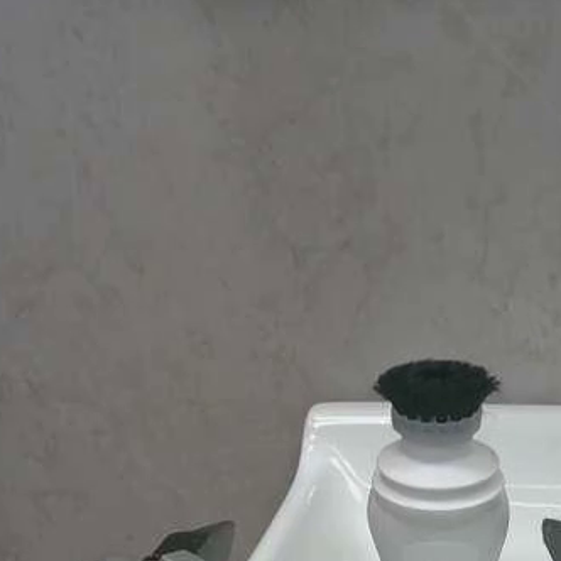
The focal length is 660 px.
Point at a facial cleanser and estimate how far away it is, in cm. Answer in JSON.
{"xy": [436, 490], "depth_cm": 17.0}
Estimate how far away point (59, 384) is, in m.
0.42
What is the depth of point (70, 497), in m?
0.45
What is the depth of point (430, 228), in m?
0.35
